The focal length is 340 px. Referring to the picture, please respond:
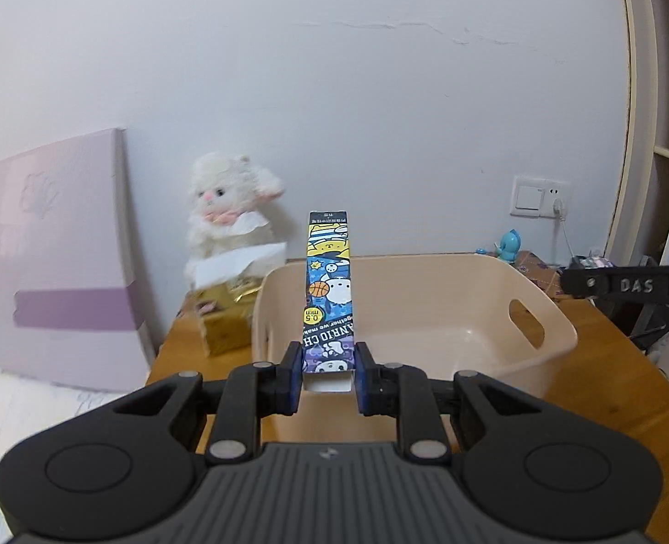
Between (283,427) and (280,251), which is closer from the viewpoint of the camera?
(283,427)

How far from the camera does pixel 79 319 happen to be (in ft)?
1.816

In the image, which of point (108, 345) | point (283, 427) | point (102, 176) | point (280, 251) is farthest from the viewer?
point (108, 345)

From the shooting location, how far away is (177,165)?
0.560 metres

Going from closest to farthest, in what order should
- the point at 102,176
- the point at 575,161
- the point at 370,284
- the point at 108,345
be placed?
the point at 370,284
the point at 102,176
the point at 108,345
the point at 575,161

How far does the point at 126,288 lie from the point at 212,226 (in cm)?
22.5

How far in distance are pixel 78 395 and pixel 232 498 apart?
0.831 m

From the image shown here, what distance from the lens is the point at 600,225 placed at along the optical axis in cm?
71.5

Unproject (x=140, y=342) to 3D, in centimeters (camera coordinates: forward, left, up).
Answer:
(58.8, 38.2, -14.0)

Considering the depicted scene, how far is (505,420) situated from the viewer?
67 mm

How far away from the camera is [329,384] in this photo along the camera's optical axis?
13.5 cm

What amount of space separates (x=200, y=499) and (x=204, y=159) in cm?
52.1

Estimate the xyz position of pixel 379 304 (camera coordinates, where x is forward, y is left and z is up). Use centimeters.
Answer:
(42.4, -5.7, -4.1)

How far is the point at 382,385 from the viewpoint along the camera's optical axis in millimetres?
104

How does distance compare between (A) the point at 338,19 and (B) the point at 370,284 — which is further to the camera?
(A) the point at 338,19

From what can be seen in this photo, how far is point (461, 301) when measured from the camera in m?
0.436

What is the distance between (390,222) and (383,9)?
1.352 feet

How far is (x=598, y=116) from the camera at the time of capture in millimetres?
580

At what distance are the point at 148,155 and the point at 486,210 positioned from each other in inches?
26.85

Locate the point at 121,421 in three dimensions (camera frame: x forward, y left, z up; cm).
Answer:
(6.1, 4.8, -3.4)

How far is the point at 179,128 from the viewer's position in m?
0.530

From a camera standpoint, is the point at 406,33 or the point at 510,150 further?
the point at 510,150

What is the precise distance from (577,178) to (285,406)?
0.857m
